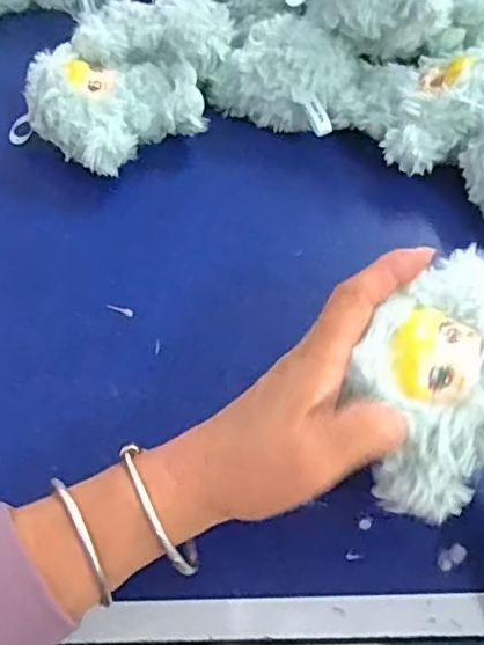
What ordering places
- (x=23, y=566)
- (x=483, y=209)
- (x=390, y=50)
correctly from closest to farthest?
(x=23, y=566) < (x=483, y=209) < (x=390, y=50)

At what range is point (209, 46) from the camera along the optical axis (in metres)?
0.513

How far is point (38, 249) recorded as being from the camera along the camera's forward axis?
474 millimetres

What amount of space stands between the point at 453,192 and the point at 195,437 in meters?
0.286

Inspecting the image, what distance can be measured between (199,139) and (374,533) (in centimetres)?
33.6

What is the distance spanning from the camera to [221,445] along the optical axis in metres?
0.298

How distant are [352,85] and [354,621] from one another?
0.376m

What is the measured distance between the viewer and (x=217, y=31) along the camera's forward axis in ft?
1.726

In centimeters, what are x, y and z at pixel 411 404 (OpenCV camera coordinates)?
(7.7, 3.7, 30.5)

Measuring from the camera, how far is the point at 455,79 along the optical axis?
458 mm

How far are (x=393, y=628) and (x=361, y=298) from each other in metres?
0.165

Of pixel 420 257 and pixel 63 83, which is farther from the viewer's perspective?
pixel 63 83

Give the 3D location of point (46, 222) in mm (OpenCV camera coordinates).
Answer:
(-147, -75, 488)

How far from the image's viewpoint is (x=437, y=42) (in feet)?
1.683

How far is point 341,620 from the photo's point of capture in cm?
33.7

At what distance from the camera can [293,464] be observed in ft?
0.905

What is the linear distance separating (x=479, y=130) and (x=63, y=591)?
0.382m

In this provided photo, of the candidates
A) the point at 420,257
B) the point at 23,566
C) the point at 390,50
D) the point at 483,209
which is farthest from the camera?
the point at 390,50

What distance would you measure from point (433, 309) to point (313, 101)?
0.800ft

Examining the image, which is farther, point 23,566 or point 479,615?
point 479,615

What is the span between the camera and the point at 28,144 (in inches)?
20.82

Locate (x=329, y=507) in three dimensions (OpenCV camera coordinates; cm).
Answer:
(4.7, 10.0, 35.9)

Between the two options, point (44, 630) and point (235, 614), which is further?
point (235, 614)
